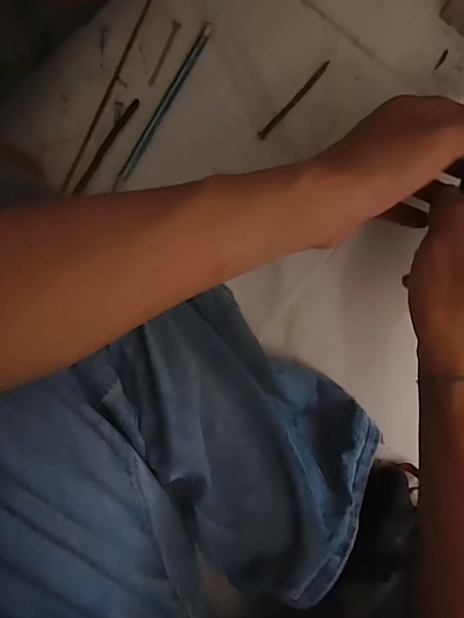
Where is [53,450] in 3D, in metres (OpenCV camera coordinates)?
(-0.105, 0.084, 0.252)

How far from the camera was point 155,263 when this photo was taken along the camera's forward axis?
8.08 inches

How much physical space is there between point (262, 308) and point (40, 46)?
27.4cm

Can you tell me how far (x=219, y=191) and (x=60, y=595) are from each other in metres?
0.258

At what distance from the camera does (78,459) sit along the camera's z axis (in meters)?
0.259

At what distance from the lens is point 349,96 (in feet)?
1.136

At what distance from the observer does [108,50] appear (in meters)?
0.354

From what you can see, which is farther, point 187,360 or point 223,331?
point 223,331

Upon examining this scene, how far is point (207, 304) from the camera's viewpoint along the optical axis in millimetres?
345

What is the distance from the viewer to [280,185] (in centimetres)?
22.6

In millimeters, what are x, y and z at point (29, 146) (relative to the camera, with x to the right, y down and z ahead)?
(-172, -138, 361)

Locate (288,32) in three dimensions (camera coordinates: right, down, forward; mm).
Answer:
(46, -221, 342)

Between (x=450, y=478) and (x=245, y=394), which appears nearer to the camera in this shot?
(x=450, y=478)

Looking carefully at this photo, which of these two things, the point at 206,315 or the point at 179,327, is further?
the point at 206,315

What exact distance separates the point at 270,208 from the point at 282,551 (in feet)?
0.885

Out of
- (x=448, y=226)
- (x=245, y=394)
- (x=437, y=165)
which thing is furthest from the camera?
(x=245, y=394)

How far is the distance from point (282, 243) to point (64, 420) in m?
0.166

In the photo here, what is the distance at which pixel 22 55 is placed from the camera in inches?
13.09

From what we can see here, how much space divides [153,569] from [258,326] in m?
0.199

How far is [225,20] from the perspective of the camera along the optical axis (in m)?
0.342

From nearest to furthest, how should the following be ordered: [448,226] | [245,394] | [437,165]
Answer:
[437,165] < [448,226] < [245,394]

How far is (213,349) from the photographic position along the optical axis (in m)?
0.320

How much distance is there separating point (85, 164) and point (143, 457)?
9.68 inches
